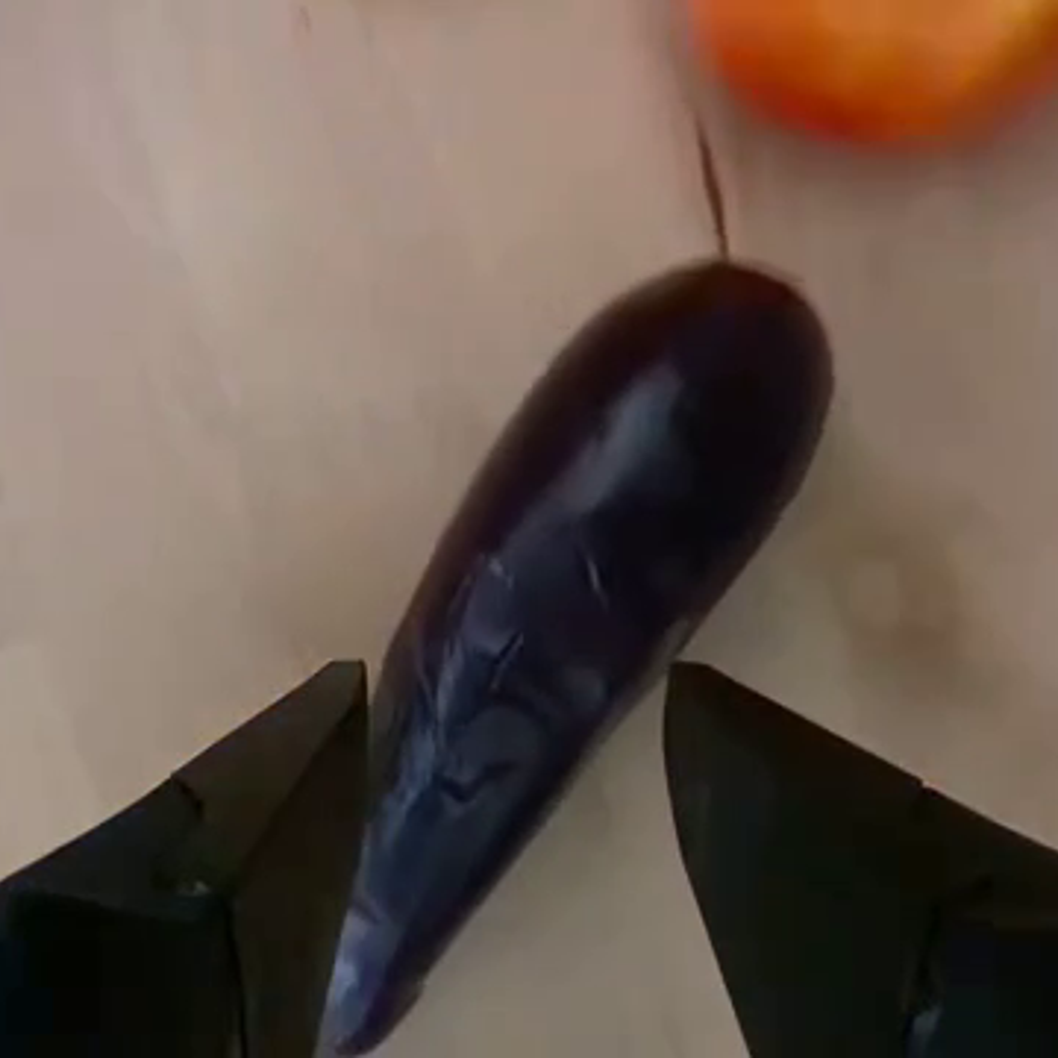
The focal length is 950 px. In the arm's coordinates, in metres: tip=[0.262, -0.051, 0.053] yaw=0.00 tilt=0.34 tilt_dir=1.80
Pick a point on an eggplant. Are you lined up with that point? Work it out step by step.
Eggplant: at (592, 601)
Going straight down, the gripper lands at: (524, 670)
Offset right in the image ~ 0.010 m
Offset up in the image ~ 0.010 m
Image right, in the arm's axes = (cos(yaw), sin(yaw)) = (cos(0.00), sin(0.00)) = (1.000, 0.000)
Image up, in the arm's axes = (-sin(yaw), cos(yaw)) = (0.000, 1.000)
Move = offset right * image right + offset up * image up = 0.010 * (1.000, 0.000) + 0.010 * (0.000, 1.000) = (0.010, 0.010) m
New position = tip + move = (0.262, -0.051) + (0.010, 0.010) = (0.272, -0.041) m
Length of the move = sqrt(0.010**2 + 0.010**2) = 0.014 m
Lined up (within 0.02 m)? 0.014 < 0.02, so yes
